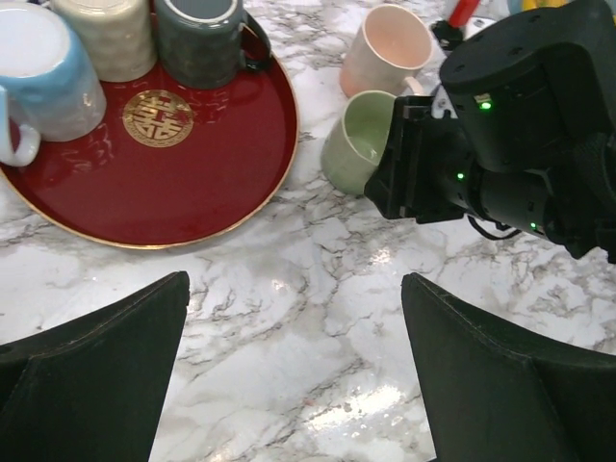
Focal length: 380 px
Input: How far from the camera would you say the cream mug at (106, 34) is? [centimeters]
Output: 34.4
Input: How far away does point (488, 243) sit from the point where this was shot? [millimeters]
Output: 481
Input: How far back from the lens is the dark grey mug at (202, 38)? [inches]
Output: 14.2
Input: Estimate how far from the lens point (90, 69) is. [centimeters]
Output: 34.1
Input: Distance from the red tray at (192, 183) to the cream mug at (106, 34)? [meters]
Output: 0.155
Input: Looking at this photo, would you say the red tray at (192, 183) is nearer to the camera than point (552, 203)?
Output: No.
